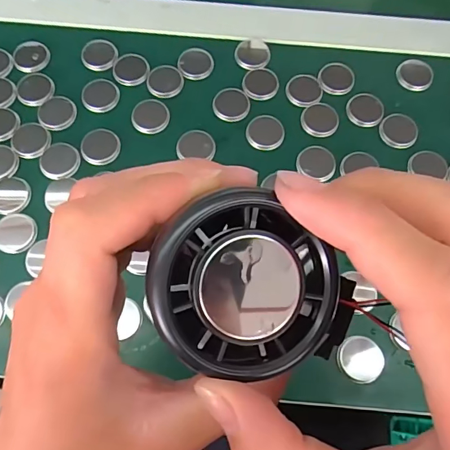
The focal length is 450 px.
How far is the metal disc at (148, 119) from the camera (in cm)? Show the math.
Opposite edges: (130, 116), (170, 116)
Physical size ≈ 3.2 cm
Apparent size = 170 - 130 = 40 px
Distance = focal length * physical size / apparent size = 450 * 3.2 / 40 = 36.0 cm
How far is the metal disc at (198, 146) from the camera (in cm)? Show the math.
Opposite edges: (175, 146), (216, 146)
Physical size ≈ 3.2 cm
Apparent size = 216 - 175 = 41 px
Distance = focal length * physical size / apparent size = 450 * 3.2 / 41 = 35.1 cm
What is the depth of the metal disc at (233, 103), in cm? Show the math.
Opposite edges: (212, 105), (250, 105)
Physical size ≈ 3.2 cm
Apparent size = 250 - 212 = 38 px
Distance = focal length * physical size / apparent size = 450 * 3.2 / 38 = 37.9 cm
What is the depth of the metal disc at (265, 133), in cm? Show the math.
Opposite edges: (245, 133), (284, 133)
Physical size ≈ 3.2 cm
Apparent size = 284 - 245 = 39 px
Distance = focal length * physical size / apparent size = 450 * 3.2 / 39 = 36.9 cm
